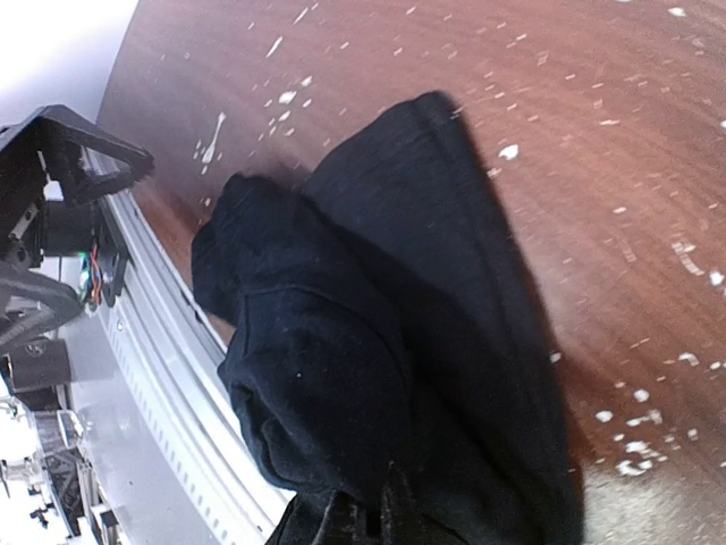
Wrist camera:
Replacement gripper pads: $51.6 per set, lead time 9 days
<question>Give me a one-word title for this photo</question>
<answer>Workbench</answer>
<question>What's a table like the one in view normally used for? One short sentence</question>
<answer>It gives you a flat surface to put things on and work at.</answer>
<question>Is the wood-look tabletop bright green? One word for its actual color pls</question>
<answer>Brown</answer>
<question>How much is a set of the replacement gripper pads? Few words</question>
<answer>$51.6 per set</answer>
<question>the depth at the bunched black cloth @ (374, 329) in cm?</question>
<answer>10.3</answer>
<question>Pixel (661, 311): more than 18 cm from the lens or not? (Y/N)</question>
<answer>N.</answer>
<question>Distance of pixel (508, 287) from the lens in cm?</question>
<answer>11.2</answer>
